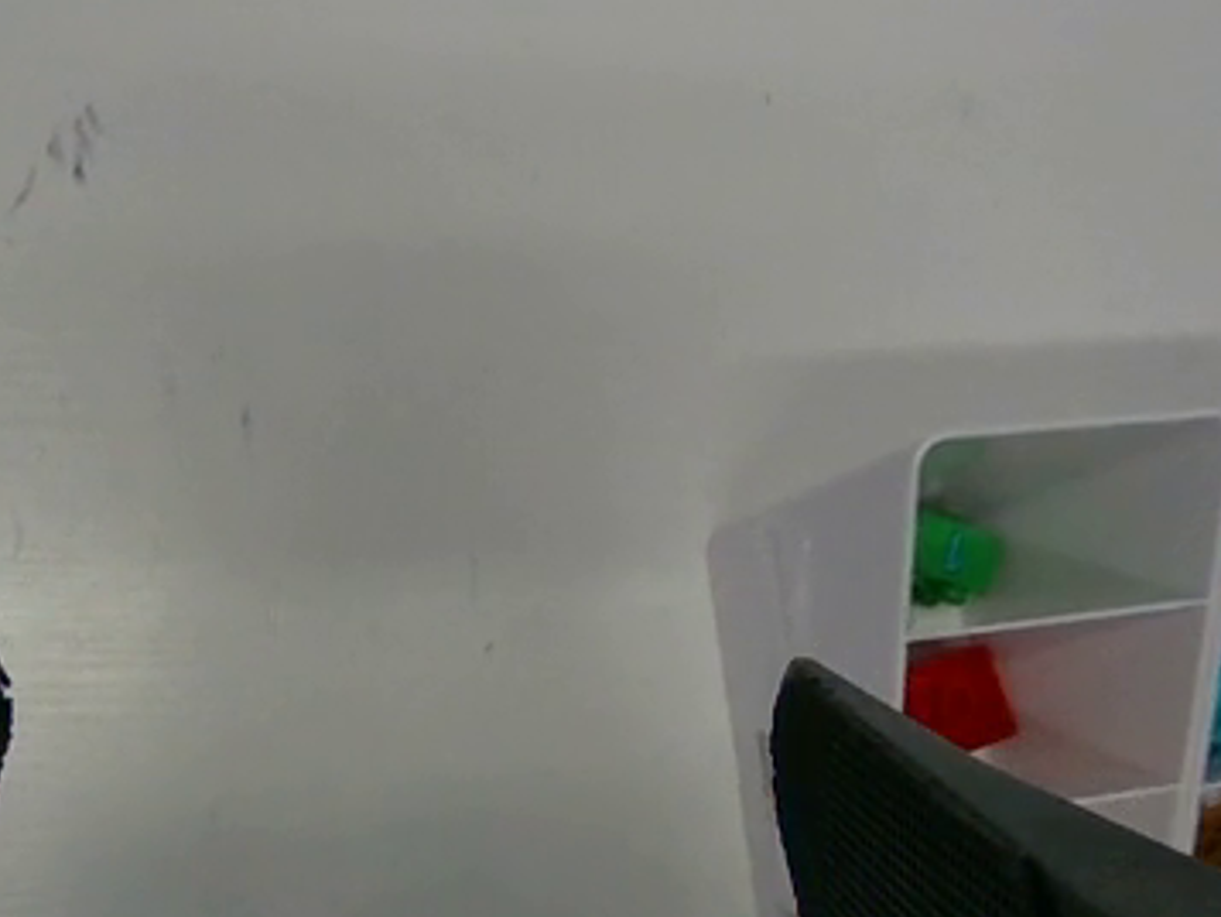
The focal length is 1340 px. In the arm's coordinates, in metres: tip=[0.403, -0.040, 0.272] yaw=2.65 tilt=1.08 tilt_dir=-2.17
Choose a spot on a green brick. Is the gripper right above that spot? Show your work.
Green brick: at (955, 556)
Going straight down, the gripper lands at: (240, 739)
Gap right in the picture ≈ 0.222 m
Gap up in the picture ≈ 0.061 m
Picture right, in the arm's axes = (cos(yaw), sin(yaw)) = (cos(2.65), sin(2.65)) = (-0.882, 0.472)
Picture up, in the arm's axes = (-sin(yaw), cos(yaw)) = (-0.472, -0.882)
Move = gap right · picture right + gap up · picture up = 0.222 · (-0.882, 0.472) + 0.061 · (-0.472, -0.882) = (-0.225, 0.051) m
Goal = tip + move = (0.403, -0.040) + (-0.225, 0.051) = (0.178, 0.011) m
Length of the move = √((-0.225)² + 0.051²) = 0.231 m
Lined up (within 0.02 m)? 0.231 ≥ 0.02, so no
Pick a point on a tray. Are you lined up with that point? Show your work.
Tray: at (798, 614)
Going straight down, the gripper lands at: (240, 739)
Gap right in the picture ≈ 0.154 m
Gap up in the picture ≈ 0.037 m
Picture right, in the arm's axes = (cos(yaw), sin(yaw)) = (cos(2.65), sin(2.65)) = (-0.882, 0.472)
Picture up, in the arm's axes = (-sin(yaw), cos(yaw)) = (-0.472, -0.882)
Move = gap right · picture right + gap up · picture up = 0.154 · (-0.882, 0.472) + 0.037 · (-0.472, -0.882) = (-0.153, 0.040) m
Goal = tip + move = (0.403, -0.040) + (-0.153, 0.040) = (0.250, 0.000) m
Length of the move = √((-0.153)² + 0.040²) = 0.158 m
Lined up (within 0.02 m)? 0.158 ≥ 0.02, so no
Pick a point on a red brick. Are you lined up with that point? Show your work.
Red brick: at (959, 692)
Going straight down, the gripper lands at: (240, 739)
Gap right in the picture ≈ 0.230 m
Gap up in the picture ≈ 0.019 m
Picture right, in the arm's axes = (cos(yaw), sin(yaw)) = (cos(2.65), sin(2.65)) = (-0.882, 0.472)
Picture up, in the arm's axes = (-sin(yaw), cos(yaw)) = (-0.472, -0.882)
Move = gap right · picture right + gap up · picture up = 0.230 · (-0.882, 0.472) + 0.019 · (-0.472, -0.882) = (-0.212, 0.092) m
Goal = tip + move = (0.403, -0.040) + (-0.212, 0.092) = (0.191, 0.052) m
Length of the move = √((-0.212)² + 0.092²) = 0.231 m
Lined up (within 0.02 m)? 0.231 ≥ 0.02, so no
